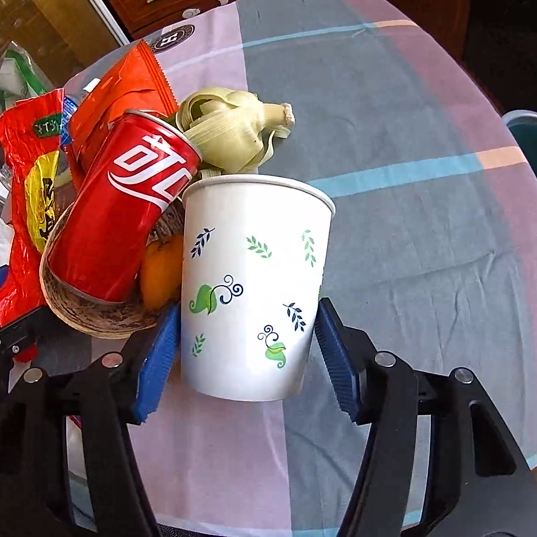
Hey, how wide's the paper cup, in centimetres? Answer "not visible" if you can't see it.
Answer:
5.4
